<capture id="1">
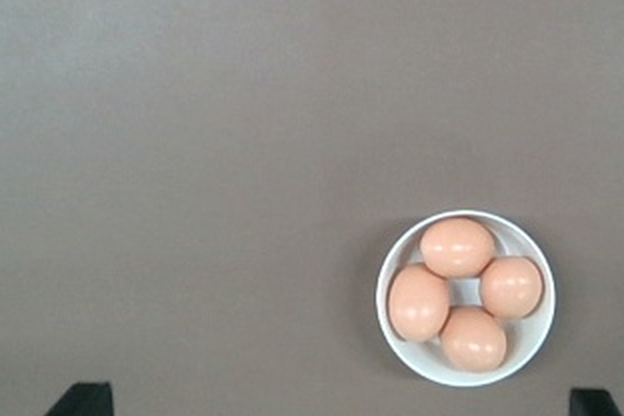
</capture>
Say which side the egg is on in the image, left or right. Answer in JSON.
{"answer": "right"}
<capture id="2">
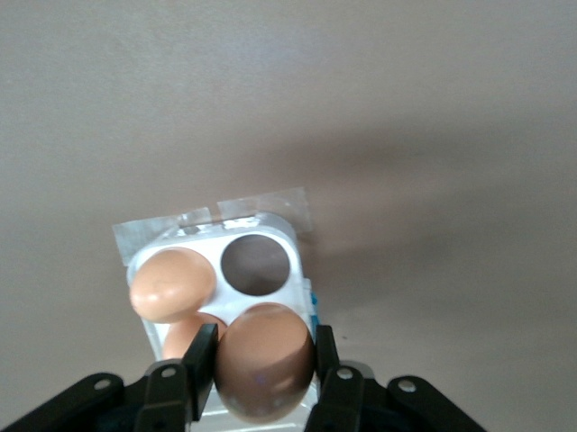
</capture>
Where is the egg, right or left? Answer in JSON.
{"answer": "left"}
